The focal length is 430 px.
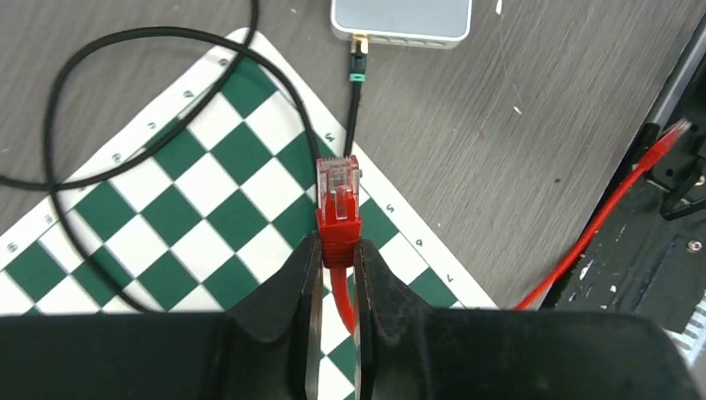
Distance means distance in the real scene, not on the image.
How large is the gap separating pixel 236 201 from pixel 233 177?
0.02m

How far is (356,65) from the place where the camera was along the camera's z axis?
324mm

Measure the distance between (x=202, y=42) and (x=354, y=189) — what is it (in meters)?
0.26

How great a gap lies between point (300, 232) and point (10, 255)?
0.759 feet

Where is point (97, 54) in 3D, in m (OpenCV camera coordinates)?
(-0.200, -0.114, 0.326)

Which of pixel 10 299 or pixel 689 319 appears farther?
pixel 689 319

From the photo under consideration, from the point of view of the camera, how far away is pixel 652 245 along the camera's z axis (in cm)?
35.8

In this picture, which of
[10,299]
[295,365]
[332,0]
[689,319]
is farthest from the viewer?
[689,319]

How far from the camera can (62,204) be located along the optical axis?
33.1 centimetres

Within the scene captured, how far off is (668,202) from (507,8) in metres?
0.20

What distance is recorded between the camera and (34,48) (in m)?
0.32

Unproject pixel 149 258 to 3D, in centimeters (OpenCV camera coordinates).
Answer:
(-16.3, 4.7, 33.8)

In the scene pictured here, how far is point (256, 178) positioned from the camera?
1.109ft

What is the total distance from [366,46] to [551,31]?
154 mm

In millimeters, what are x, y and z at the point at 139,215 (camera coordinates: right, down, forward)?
(-170, 13, 335)

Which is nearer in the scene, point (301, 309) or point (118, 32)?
point (301, 309)

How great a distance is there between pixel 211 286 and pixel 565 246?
291 mm

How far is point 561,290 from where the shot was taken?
35.9 cm

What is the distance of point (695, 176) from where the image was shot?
13.45 inches

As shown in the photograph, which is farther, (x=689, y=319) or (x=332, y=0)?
(x=689, y=319)

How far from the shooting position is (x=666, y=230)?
358 mm

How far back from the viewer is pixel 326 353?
35.1 cm

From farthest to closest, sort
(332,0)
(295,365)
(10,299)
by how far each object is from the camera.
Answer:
(10,299) > (332,0) > (295,365)
